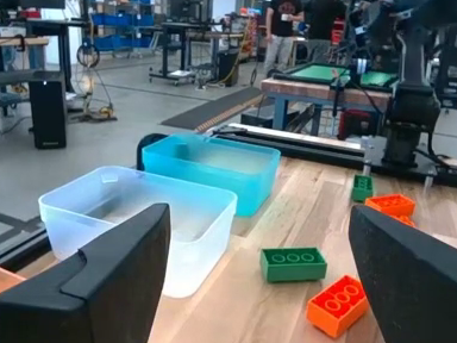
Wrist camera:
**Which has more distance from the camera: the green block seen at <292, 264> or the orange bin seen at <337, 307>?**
green block

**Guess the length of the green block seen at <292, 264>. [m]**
0.067

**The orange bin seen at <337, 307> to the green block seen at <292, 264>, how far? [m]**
0.069

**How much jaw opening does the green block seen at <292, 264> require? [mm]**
33

